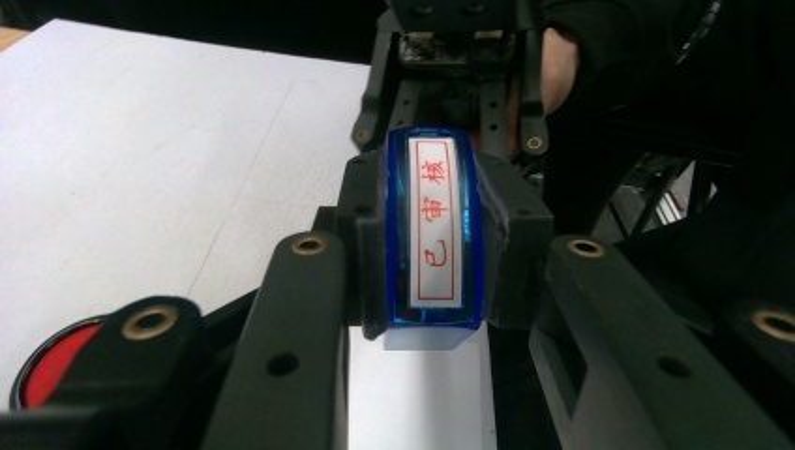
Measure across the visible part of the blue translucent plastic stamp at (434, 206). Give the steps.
True size ≈ 5.8 cm
Edge pixels: (433, 348), (435, 128)
Size in the image = √((435 - 433)² + (348 - 128)²) = 220 px
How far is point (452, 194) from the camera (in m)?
0.096
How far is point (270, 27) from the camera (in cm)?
55.7
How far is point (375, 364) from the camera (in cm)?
24.9
